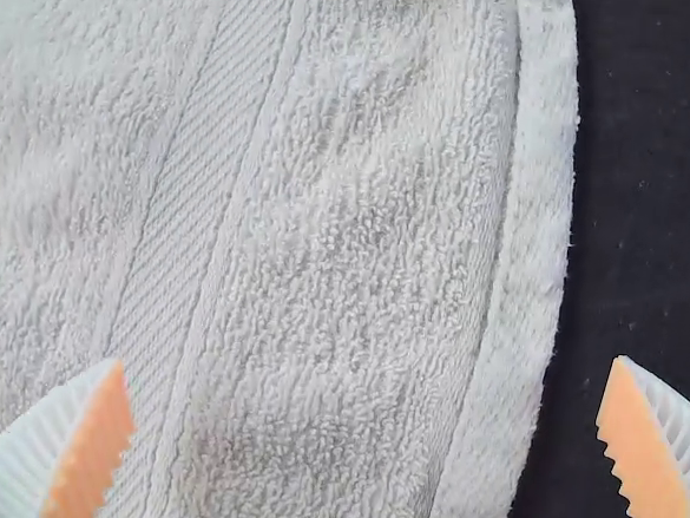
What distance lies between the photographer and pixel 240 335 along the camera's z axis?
5.42 inches

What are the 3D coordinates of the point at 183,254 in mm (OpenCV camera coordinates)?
(-37, -1, 146)

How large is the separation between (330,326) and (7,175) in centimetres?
10.3

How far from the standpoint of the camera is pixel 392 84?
153 millimetres

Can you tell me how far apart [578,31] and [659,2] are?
1.24 inches

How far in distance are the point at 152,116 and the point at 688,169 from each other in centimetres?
13.6

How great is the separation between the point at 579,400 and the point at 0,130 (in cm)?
17.2

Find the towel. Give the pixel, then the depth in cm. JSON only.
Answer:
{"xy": [327, 251], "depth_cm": 14.1}

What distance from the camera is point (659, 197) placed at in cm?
13.6

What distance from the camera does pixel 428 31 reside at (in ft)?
0.513

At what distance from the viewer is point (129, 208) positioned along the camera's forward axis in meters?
0.152

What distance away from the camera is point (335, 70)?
15.5cm

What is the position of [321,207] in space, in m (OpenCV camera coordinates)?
(-0.005, -0.011, 0.144)

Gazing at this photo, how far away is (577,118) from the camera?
144 mm

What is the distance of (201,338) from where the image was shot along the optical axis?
138 millimetres
